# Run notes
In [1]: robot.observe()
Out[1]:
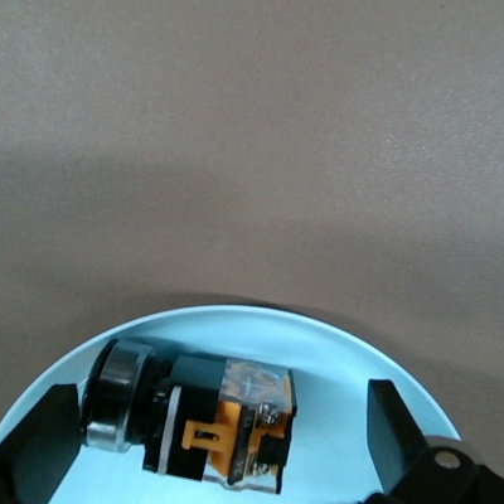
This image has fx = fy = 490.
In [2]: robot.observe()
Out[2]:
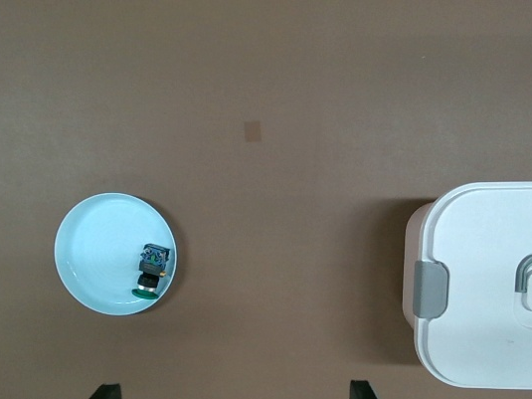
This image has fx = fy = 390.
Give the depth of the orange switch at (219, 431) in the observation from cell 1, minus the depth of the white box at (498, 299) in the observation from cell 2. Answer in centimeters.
-27.6 cm
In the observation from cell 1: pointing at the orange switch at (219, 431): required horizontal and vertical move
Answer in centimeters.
left by 0.1 cm, then down by 0.6 cm
